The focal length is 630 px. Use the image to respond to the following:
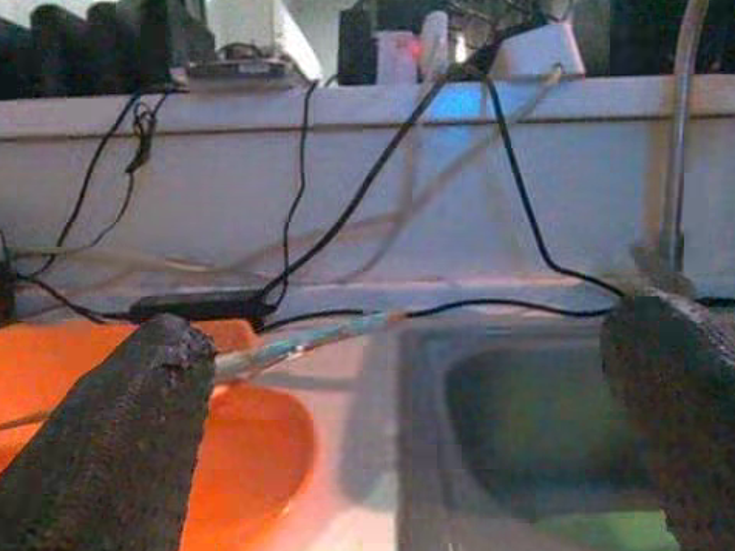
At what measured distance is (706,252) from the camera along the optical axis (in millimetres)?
650

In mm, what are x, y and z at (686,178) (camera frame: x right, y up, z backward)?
(324, 98, -632)

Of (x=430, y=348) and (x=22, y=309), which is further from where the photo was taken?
(x=22, y=309)

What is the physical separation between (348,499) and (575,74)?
1.528 feet

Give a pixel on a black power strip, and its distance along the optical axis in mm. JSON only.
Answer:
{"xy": [201, 304], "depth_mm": 613}

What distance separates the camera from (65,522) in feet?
0.194

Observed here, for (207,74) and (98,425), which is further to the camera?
(207,74)

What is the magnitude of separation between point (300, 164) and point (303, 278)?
0.394ft

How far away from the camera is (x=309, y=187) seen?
0.632 meters

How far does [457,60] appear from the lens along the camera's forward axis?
0.638 metres

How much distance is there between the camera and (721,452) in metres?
0.070

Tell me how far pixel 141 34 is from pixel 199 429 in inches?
26.82

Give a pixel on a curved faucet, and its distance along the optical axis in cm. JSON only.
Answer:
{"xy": [683, 108], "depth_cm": 56.9}

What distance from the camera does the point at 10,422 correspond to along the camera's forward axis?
0.334m

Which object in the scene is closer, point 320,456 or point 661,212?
point 320,456

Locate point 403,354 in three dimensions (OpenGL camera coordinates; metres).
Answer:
(0.031, -0.069, -0.536)

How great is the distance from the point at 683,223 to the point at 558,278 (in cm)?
14.1

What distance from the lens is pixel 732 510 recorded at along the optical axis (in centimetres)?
6.8

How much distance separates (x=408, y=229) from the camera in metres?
0.649
